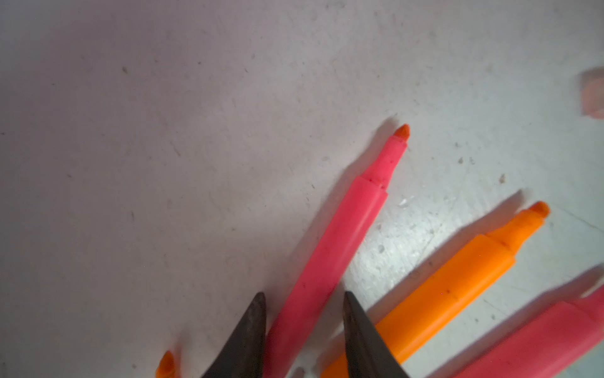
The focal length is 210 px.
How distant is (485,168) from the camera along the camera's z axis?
3.59 inches

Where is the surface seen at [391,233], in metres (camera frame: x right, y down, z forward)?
(0.039, 0.020, 0.094)

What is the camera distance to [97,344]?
9.9cm

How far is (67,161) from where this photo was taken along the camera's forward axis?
9.3 cm

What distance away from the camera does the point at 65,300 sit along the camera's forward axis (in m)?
0.097

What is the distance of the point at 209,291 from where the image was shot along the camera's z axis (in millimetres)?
97

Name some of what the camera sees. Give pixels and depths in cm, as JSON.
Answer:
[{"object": "hot pink pen", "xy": [352, 222], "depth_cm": 8.5}, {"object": "orange pen", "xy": [457, 284], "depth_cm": 8.4}]

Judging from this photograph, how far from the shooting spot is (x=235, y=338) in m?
0.068

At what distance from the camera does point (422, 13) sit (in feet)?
0.287

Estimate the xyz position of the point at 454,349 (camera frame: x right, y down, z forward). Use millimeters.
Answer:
(70, 71, 97)

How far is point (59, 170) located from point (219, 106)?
0.076 m

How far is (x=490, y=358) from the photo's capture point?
92mm

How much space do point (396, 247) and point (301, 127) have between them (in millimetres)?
65

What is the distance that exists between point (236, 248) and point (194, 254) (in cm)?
1.9

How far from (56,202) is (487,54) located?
0.197 meters
